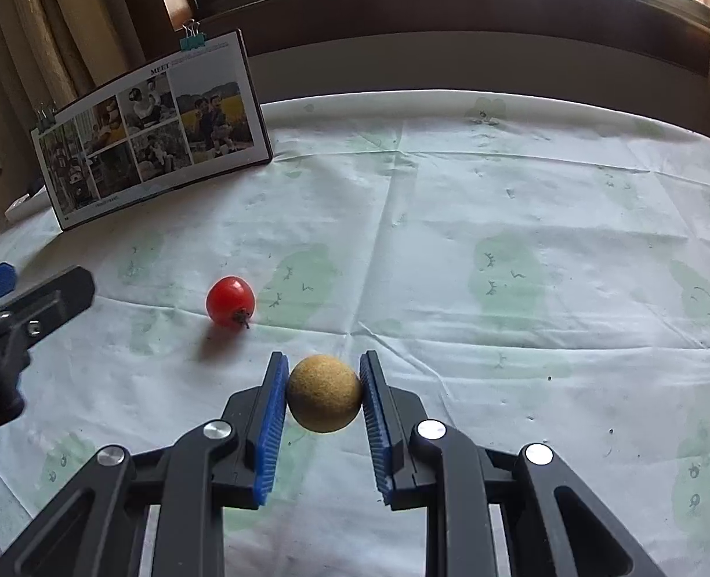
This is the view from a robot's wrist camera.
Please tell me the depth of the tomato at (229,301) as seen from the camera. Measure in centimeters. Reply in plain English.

18.6 cm, roughly.

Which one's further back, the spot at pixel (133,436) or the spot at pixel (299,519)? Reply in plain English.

Farther: the spot at pixel (133,436)

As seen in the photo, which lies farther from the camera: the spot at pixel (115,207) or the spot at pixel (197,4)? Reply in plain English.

The spot at pixel (197,4) is farther.

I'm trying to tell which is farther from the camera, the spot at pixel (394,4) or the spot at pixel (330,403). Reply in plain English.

The spot at pixel (394,4), it's more distant.

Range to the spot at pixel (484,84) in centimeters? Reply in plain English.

Estimated at 54.4 cm.

